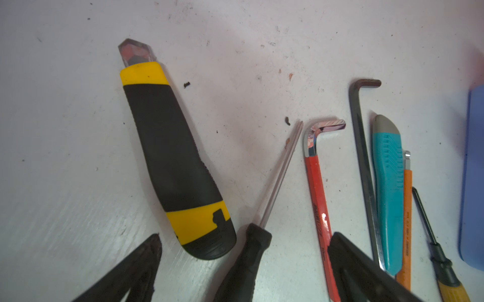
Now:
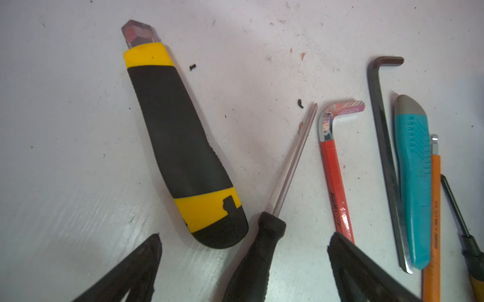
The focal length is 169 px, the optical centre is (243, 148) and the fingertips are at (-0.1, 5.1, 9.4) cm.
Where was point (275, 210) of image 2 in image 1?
[262, 221]
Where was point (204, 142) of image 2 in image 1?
[196, 157]
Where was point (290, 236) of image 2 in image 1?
[276, 246]
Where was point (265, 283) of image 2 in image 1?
[251, 292]
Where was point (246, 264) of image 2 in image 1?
[234, 274]
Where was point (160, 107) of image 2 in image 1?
[155, 124]
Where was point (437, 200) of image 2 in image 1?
[408, 211]
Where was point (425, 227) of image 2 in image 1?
[398, 236]
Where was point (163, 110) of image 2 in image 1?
[157, 127]
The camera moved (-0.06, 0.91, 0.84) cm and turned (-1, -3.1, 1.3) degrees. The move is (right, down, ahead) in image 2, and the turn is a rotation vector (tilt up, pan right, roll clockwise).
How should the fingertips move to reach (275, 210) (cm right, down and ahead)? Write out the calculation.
Same point in image 1: (262, 221)
Lens distortion: small
With the camera's turn undone = (262, 221) rotated by (1, 3.1, -1.3) degrees = (273, 218)
Disparity in y = 218 - 210 = 8 px, too small to triangulate
Estimated depth ≈ 13.9 cm
Right of the camera ≈ 2.6 cm
Down from the camera ≈ 4.7 cm
From the fingertips = (right, down, depth) - fingertips = (2.6, 4.7, 13.9) - (-0.1, 5.1, 9.4) = (2.7, -0.4, 4.5) cm
Between the fingers? no
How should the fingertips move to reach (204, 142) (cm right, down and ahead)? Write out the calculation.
Same point in image 1: (196, 157)
Lens distortion: small
With the camera's turn undone = (196, 157) rotated by (1, 3.1, -1.3) degrees = (206, 155)
Disparity in y = 155 - 142 = 13 px
Pixels from centre = 155 - 148 = 7 px
Depth = (focal length · move down - pixels from centre · move ahead) / disparity = (169 · 0.91 - 7 · 0.84) / 13 = (153.79 - 5.88) / 13 = 147.91 / 13 = 11.4 cm
Right of the camera = (x - centre x) · depth / focal length = (204 - 243) · 11.4 / 169 = -2.6 cm
Down from the camera = (y - centre y) · depth / focal length = (142 - 148) · 11.4 / 169 = -0.4 cm
From the fingertips = (right, down, depth) - fingertips = (-2.6, -0.4, 11.4) - (-0.1, 5.1, 9.4) = (-2.5, -5.5, 2.0) cm
Between the fingers? no
